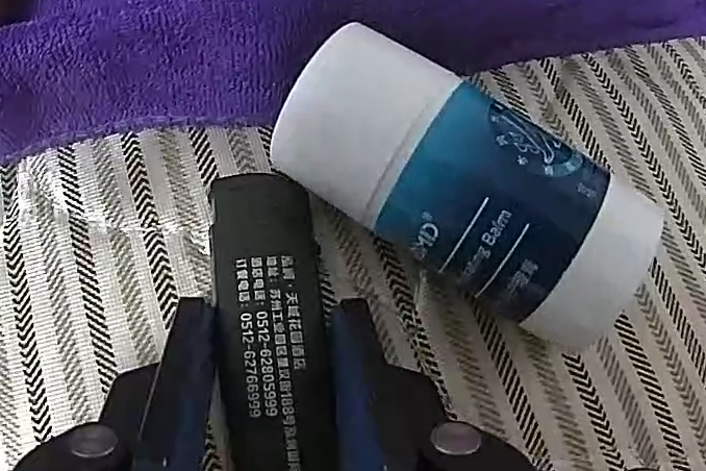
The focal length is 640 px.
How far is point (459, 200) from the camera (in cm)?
10.8
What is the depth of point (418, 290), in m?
0.13
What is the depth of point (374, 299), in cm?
13.1
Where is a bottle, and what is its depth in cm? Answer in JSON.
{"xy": [490, 201], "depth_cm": 10.6}
